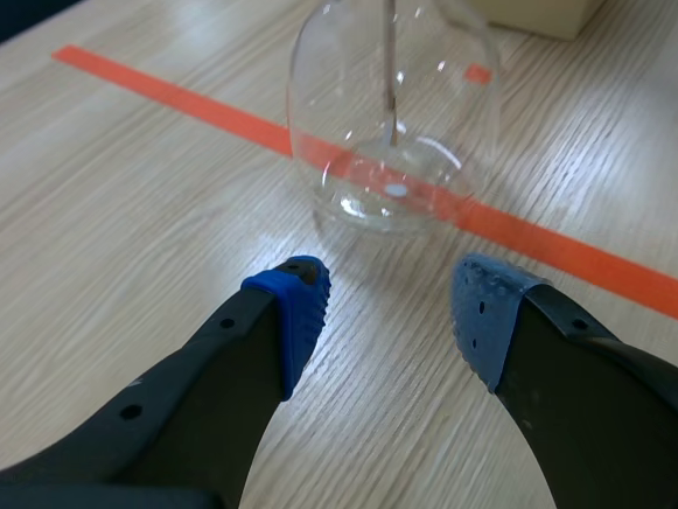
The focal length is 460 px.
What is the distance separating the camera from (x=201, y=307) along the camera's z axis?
8.30 inches

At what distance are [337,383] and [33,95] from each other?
32.7cm

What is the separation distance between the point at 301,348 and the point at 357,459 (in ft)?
0.20

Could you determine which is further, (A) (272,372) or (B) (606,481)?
(A) (272,372)

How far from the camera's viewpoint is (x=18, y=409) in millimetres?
192

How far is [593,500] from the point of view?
89 millimetres

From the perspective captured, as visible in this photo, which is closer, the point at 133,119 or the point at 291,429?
the point at 291,429

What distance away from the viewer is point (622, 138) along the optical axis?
0.24 m

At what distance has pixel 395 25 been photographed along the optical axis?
0.504 ft

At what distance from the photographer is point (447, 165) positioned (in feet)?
0.80

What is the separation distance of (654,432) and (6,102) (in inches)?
16.72

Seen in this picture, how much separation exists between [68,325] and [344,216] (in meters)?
0.14

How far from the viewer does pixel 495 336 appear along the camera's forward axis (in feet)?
0.40

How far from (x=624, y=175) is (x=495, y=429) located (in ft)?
0.49

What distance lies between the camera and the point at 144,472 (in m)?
0.07

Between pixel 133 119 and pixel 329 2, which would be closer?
pixel 329 2

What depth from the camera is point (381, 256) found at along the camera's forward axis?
21.5 centimetres

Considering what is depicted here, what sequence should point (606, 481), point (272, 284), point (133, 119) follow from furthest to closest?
1. point (133, 119)
2. point (272, 284)
3. point (606, 481)

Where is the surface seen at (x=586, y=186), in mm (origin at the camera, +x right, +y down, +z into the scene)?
(124, -34, 225)

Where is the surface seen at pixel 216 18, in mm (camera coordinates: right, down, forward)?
(-102, -197, 383)

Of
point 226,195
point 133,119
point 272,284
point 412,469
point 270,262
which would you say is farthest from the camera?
point 133,119

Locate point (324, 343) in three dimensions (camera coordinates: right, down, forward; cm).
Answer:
(-0.6, 3.7, 19.2)

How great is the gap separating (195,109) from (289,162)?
91mm
